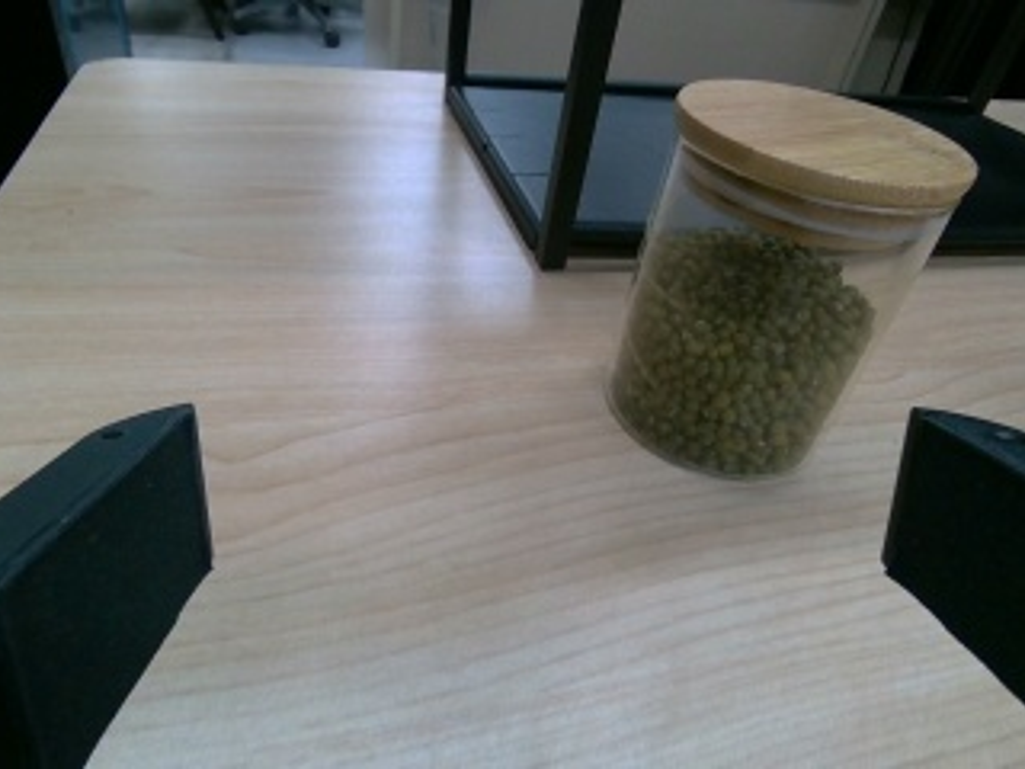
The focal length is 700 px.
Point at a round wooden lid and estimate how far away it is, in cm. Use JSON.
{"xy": [802, 139], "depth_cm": 15.1}
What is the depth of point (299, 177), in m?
0.311
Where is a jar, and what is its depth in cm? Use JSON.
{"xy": [818, 184], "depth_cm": 13.8}
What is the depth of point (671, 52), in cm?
161.2
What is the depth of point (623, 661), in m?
0.143
